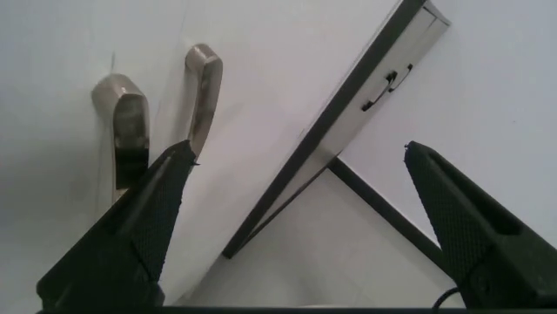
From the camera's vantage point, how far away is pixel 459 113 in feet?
3.036

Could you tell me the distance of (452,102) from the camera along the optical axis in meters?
0.935

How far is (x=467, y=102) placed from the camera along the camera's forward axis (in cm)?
89.4

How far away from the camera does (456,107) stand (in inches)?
36.54

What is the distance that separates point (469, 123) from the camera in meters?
0.906

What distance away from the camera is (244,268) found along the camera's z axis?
83.4 centimetres

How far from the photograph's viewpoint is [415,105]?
976 millimetres

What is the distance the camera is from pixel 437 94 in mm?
950
